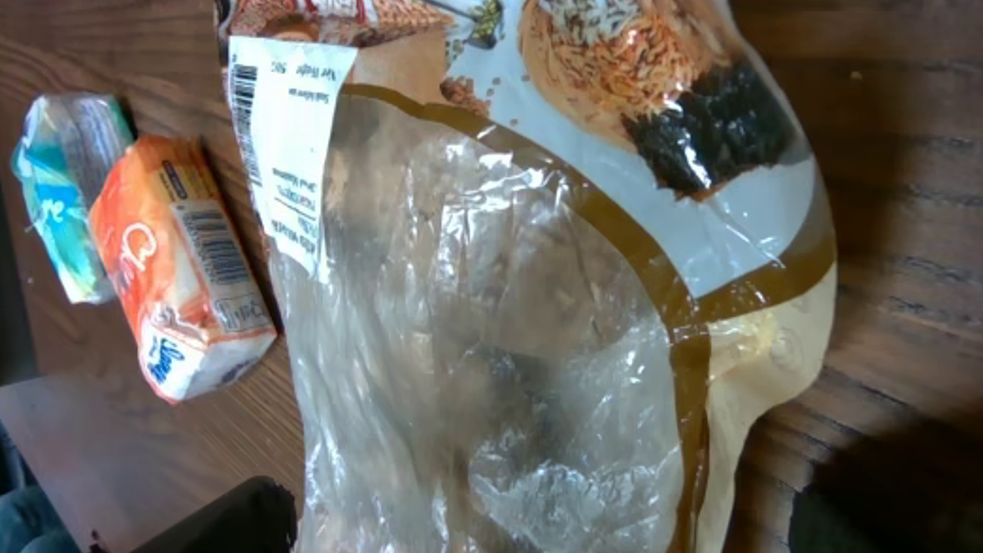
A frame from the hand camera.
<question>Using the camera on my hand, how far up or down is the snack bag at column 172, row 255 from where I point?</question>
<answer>Up by 0.4 cm</answer>
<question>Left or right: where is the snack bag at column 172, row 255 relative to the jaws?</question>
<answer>Left</answer>
